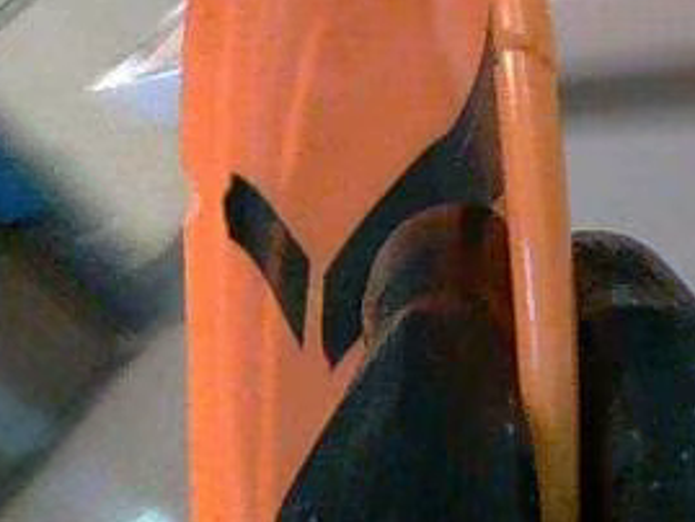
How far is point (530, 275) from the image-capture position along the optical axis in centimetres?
6.7

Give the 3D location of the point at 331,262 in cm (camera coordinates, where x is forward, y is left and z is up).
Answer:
(16.8, 0.2, 0.0)

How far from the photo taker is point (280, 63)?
0.649 ft

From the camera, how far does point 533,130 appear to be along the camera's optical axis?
0.069 meters

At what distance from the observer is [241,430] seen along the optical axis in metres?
0.231

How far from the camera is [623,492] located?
6.3 cm

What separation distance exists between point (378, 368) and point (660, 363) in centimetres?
1.9

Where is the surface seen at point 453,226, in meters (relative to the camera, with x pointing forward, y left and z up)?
(0.084, -0.009, 0.003)

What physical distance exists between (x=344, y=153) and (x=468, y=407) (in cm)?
10.2

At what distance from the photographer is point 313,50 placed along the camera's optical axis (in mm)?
177

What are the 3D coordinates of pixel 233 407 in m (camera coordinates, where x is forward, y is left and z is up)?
(0.236, 0.024, -0.032)

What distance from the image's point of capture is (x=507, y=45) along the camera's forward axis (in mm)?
72

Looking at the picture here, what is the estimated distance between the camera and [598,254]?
0.082 m

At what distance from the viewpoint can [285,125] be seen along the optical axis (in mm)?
196
